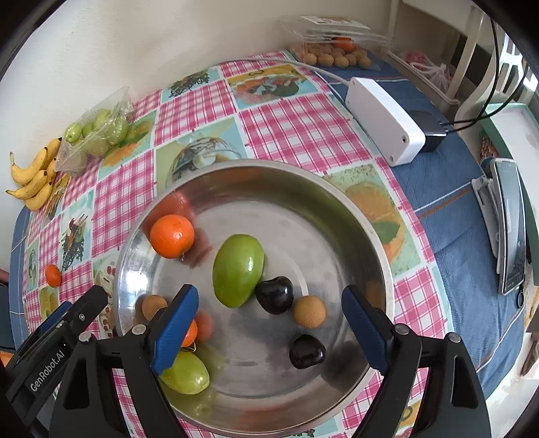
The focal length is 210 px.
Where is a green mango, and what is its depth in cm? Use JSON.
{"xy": [238, 263], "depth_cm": 14.4}
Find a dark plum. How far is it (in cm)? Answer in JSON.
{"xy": [274, 294], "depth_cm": 14.3}
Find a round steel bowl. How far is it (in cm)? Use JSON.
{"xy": [317, 239], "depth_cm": 17.2}
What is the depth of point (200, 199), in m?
0.186
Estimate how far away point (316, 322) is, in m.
0.137
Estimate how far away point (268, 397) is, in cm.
13.4
